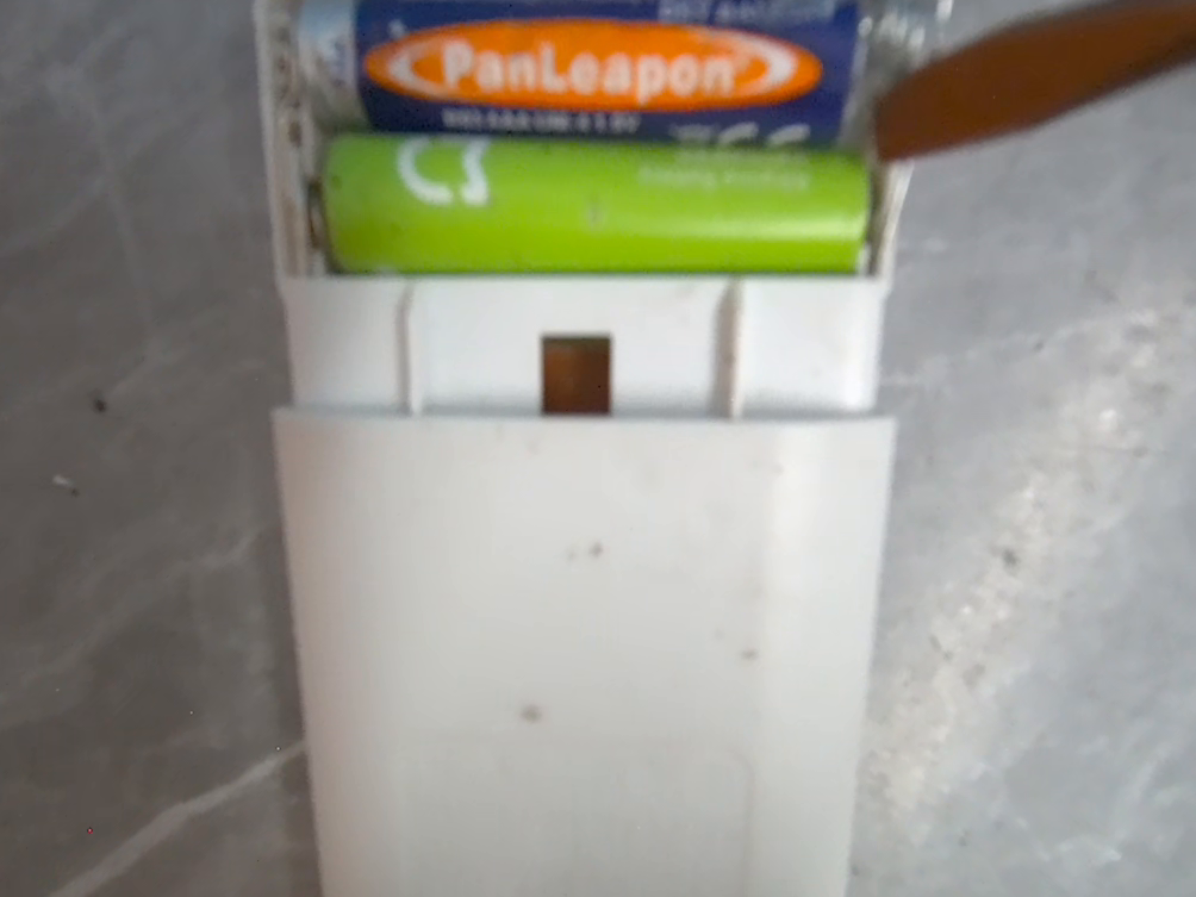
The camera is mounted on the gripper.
the orange label maximum length:
3.6 centimeters.
camera range to the orange label:
6.2 centimeters.
the green cylindrical battery estimated length:
4.4 centimeters.
